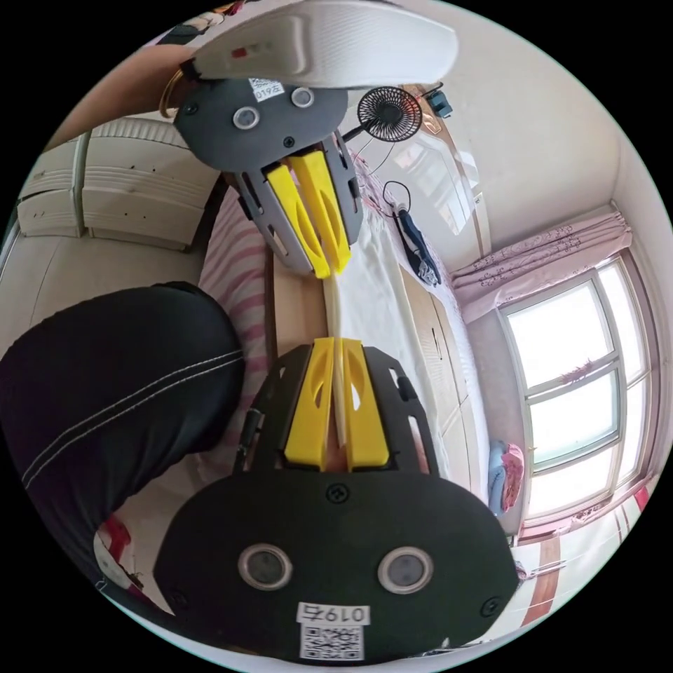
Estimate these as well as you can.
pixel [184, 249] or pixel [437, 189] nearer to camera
Looks like pixel [184, 249].

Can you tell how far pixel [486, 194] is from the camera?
4.3 feet from the camera.

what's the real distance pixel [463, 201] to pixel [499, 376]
7.5 feet or so.

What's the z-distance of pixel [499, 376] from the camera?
Estimated at 7.3 feet.

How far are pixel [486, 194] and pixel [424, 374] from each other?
approx 7.0 feet

